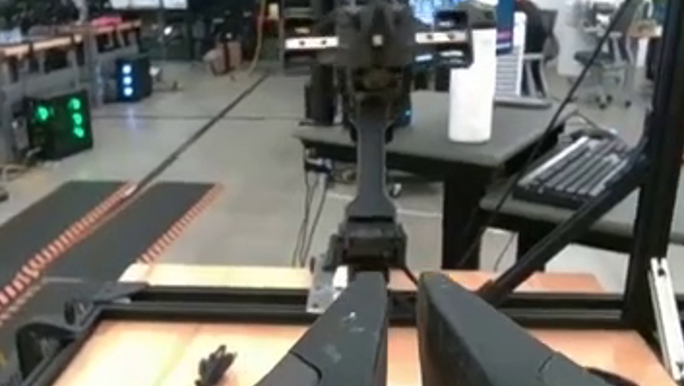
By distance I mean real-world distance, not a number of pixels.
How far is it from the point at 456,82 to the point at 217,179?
3.007 m

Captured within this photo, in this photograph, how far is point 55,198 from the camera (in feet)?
11.855

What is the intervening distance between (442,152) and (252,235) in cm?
211.4

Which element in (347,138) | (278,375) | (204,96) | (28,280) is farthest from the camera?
(204,96)

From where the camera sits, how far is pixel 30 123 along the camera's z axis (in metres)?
4.225

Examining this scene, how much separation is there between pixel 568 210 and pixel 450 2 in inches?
21.30

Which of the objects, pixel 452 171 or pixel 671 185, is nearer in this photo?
pixel 671 185

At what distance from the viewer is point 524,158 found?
1183 millimetres

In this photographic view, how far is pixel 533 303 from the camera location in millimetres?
842

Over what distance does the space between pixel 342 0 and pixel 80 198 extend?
294.4 cm

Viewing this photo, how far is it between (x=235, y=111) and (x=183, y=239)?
2.648 meters

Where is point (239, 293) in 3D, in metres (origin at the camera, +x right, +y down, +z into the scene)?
(-0.142, 0.140, 0.869)

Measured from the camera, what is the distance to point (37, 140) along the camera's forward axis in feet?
14.016

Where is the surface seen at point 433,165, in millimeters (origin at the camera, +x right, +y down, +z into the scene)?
(160, -47, 1100)

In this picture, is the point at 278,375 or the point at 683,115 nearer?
the point at 278,375

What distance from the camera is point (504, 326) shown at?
83 mm

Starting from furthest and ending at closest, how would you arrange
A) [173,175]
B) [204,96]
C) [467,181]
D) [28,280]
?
1. [204,96]
2. [173,175]
3. [28,280]
4. [467,181]

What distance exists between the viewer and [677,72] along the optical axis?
700mm

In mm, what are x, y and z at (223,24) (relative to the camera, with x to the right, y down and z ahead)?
(-1039, -1482, 5551)

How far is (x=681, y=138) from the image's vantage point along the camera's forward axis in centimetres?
72.5

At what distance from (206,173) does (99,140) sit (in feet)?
4.351

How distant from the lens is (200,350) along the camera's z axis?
0.766 metres

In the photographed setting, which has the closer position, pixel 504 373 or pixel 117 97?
pixel 504 373
